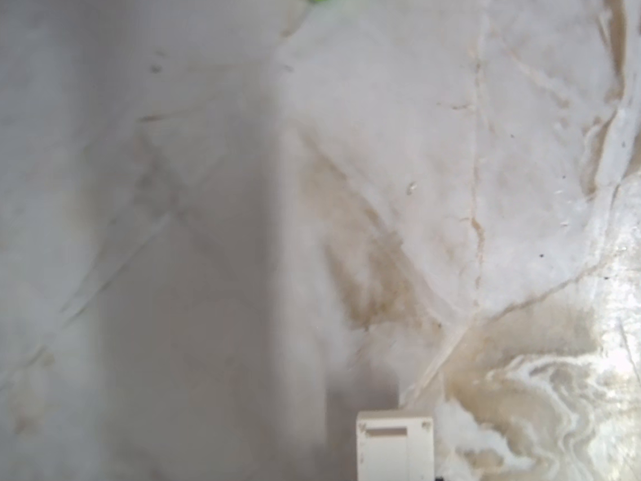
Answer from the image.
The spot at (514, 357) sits 3.7 in from the camera.
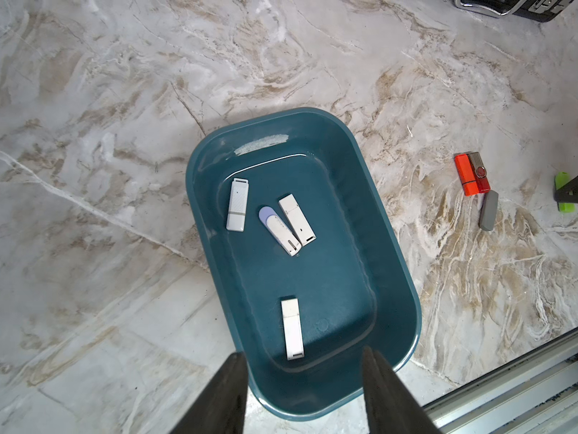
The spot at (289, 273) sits 10.5 in from the camera.
